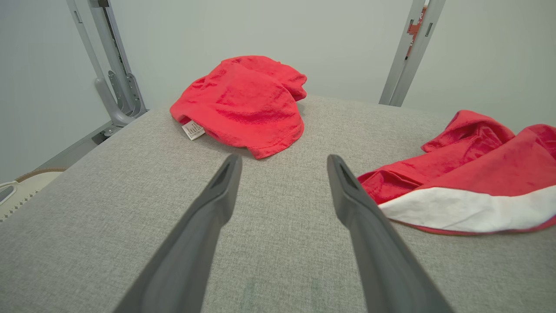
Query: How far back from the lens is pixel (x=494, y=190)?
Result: 20.2cm.
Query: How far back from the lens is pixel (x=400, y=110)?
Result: 40.3cm.
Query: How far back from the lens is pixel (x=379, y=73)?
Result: 66.2cm.
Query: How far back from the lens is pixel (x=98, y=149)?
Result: 29.2cm.
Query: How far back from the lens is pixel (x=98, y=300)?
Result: 14.7cm.
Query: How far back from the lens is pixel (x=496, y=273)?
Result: 16.4cm.
